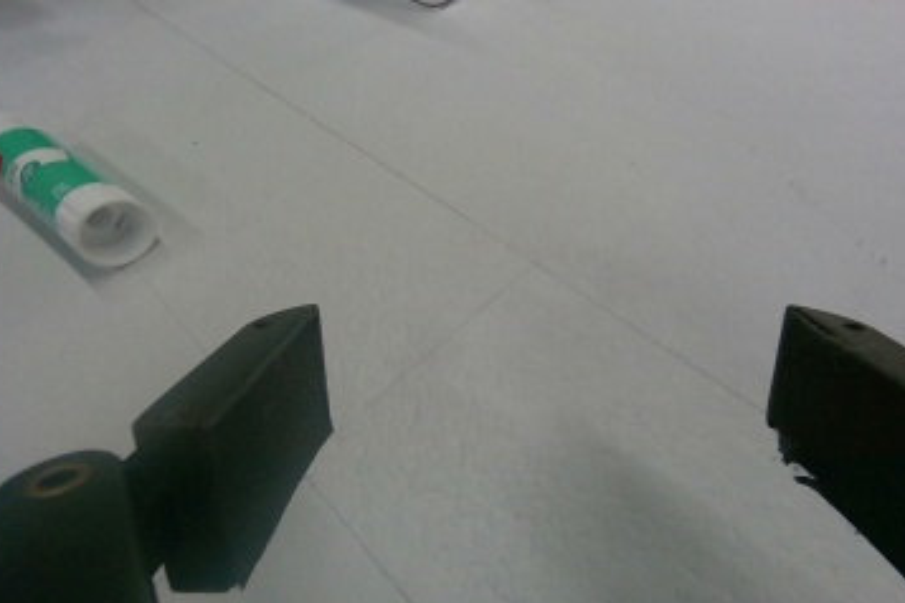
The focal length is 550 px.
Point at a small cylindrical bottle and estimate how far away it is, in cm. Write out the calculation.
Location: (105, 224)
Edge pixels: (35, 211), (80, 162)
Apparent span = √((80 - 35)² + (211 - 162)²) = 67 px
True span ≈ 2.2 cm
Distance = focal length · true span / apparent span = 550 · 2.2 / 67 = 18.1 cm
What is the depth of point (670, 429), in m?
0.145
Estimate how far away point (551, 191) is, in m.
0.203
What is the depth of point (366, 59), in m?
0.270
